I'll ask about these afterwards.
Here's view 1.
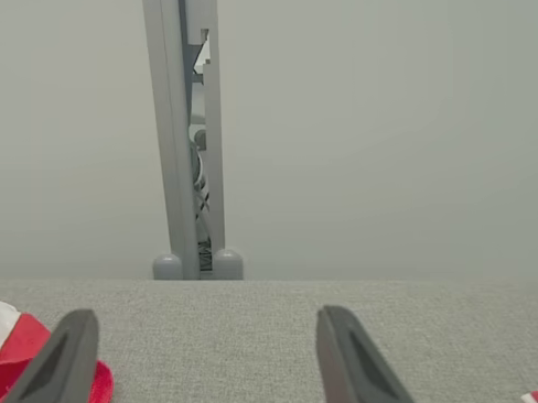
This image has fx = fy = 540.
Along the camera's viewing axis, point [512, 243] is 67.8 cm out.
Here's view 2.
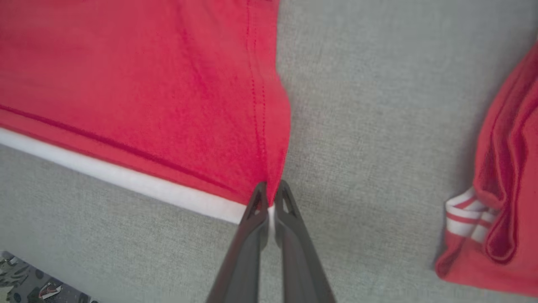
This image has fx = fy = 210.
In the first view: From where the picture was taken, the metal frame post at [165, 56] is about 59.4 cm away.
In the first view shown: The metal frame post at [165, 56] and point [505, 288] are 40.2 cm apart.
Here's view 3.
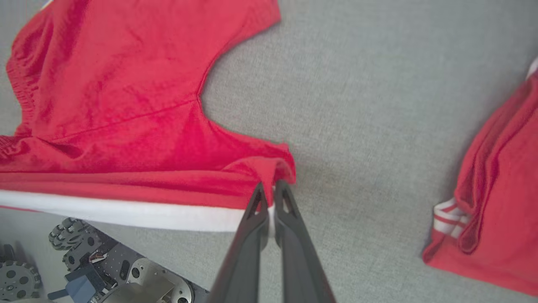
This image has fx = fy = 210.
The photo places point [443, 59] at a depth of 15.3 cm.
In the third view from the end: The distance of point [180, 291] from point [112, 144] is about 29.2 cm.
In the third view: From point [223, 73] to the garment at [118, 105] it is 10.7 cm.
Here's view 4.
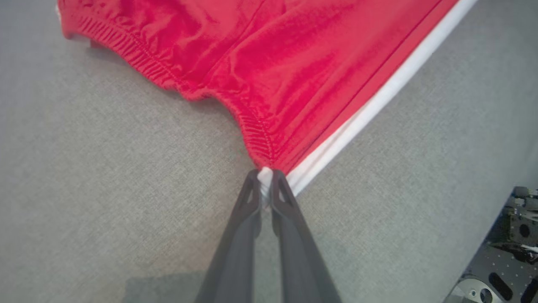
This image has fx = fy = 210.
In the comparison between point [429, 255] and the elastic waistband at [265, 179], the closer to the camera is the elastic waistband at [265, 179].
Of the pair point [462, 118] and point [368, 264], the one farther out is point [462, 118].
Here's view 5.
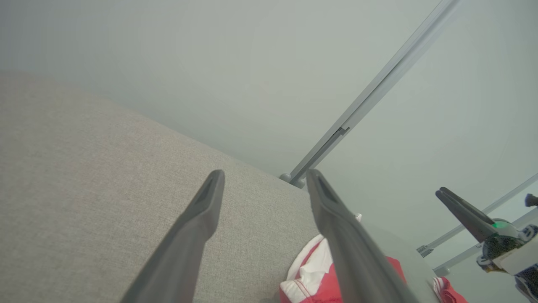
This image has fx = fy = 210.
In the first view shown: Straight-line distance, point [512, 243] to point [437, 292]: 33.9 cm.
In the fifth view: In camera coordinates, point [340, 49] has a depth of 54.5 cm.
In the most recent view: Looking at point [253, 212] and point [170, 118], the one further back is point [170, 118].
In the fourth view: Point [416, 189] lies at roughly 14.5 cm from the camera.
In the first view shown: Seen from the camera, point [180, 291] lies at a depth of 38.4 cm.
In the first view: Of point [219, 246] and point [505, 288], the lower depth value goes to point [505, 288].
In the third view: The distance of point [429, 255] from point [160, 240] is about 24.3 cm.
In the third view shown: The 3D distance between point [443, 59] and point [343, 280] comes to 19.6 cm.
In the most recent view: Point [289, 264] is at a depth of 26.7 cm.
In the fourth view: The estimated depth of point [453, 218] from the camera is 14.7 cm.
